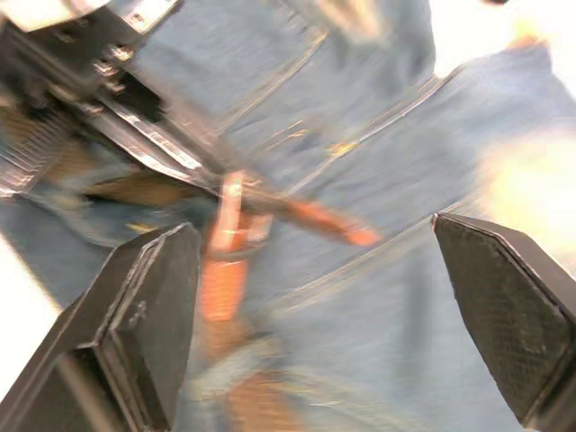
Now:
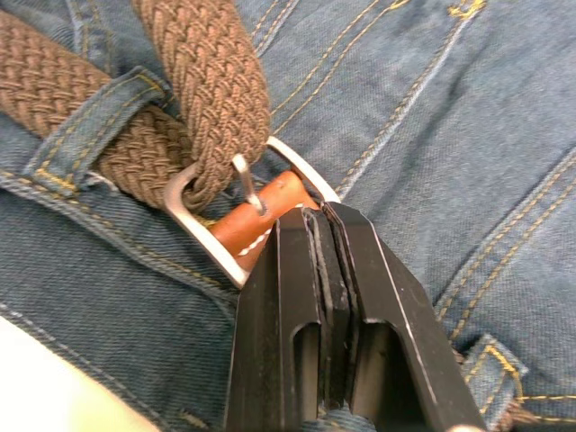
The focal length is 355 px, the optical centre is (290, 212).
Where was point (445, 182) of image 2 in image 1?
[280, 252]
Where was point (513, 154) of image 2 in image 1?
[329, 246]
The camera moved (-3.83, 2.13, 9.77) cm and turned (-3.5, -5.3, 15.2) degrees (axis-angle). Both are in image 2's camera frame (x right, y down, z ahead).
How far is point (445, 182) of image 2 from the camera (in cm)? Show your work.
In image 1: (280, 252)
Lens distortion: small
With the camera's turn undone = (280, 252) rotated by (3.5, 5.3, -15.2) degrees = (320, 227)
Shift in x = 320 − 445 = -125 px
Pixels from centre = 320 − 290 = 30 px
Depth = (focal length × move right − pixels from centre × move ahead) ÷ shift = (355 × (-3.83) − 30 × 9.77) ÷ (-125) = (-1359.65 − 293.1) ÷ (-125) = -1652.75 ÷ (-125) = 13.2 cm
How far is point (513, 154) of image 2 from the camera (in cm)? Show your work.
In image 1: (329, 246)
Lens distortion: small
With the camera's turn undone = (329, 246) rotated by (3.5, 5.3, -15.2) degrees = (367, 209)
Shift in x = 367 − 513 = -146 px
Pixels from centre = 367 − 290 = 77 px
Depth = (focal length × move right − pixels from centre × move ahead) ÷ shift = (355 × (-3.83) − 77 × 9.77) ÷ (-146) = (-1359.65 − 752.29) ÷ (-146) = -2111.94 ÷ (-146) = 14.5 cm
